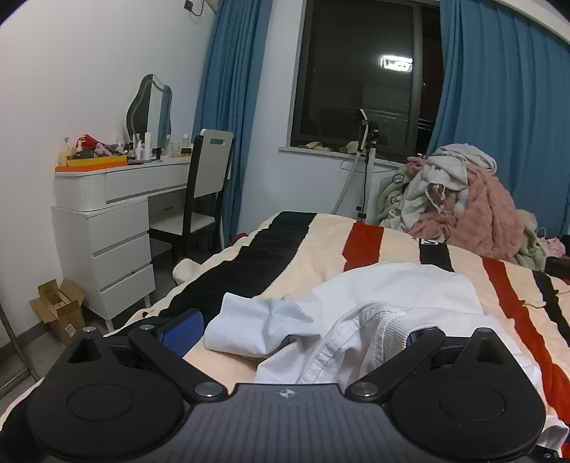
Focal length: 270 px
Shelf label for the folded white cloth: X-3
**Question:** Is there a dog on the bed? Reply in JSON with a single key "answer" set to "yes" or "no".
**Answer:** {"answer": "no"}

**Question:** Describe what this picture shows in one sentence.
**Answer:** A black gripper is held over a bed with a striped cover and a crumpled white cloth on it, in a room with blue curtains, a dark window and a white vanity table.

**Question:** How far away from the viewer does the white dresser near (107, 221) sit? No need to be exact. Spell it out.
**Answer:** Ninety-two centimetres

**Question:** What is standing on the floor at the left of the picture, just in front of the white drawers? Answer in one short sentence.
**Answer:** It is an open brown cardboard box.

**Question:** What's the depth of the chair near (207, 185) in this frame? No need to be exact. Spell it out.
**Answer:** One hundred thirty-three centimetres

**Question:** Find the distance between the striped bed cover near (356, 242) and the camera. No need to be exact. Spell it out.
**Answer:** Sixty-five centimetres

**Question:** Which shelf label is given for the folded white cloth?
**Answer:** X-3

